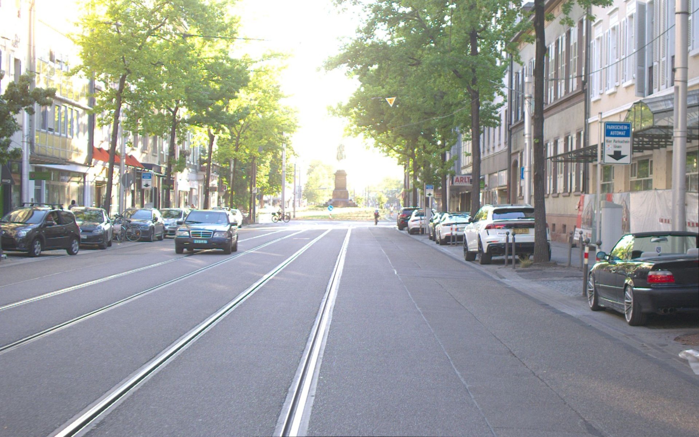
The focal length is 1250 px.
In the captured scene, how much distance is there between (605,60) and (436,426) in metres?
40.3

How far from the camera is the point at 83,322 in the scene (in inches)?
618

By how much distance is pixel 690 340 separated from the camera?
1511 centimetres

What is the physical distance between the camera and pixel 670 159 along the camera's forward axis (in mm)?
37000

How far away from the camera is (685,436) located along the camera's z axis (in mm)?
8572

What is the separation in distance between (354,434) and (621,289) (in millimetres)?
11059

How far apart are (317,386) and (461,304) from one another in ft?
31.5

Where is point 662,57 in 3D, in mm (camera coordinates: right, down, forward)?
(9762, -4820, 38663)

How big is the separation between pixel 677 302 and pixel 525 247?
606 inches

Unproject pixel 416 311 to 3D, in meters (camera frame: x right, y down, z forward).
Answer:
(1.00, 1.40, 18.03)

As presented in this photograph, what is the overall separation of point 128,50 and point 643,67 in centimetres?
2005

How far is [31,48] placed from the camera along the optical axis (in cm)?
5185

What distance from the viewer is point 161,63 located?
172 feet

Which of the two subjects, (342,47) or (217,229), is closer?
(217,229)

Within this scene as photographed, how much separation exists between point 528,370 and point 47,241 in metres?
27.0

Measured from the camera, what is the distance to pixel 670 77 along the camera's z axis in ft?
121

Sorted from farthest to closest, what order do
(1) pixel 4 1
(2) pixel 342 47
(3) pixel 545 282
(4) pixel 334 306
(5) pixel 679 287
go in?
(2) pixel 342 47 → (1) pixel 4 1 → (3) pixel 545 282 → (4) pixel 334 306 → (5) pixel 679 287

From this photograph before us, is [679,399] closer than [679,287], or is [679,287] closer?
[679,399]

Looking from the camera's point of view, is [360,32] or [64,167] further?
[64,167]

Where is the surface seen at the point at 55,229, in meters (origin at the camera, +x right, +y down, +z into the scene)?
(-8.63, 0.44, 36.92)

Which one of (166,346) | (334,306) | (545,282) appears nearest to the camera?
(166,346)

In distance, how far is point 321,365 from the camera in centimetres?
1210

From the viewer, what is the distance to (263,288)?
22193mm
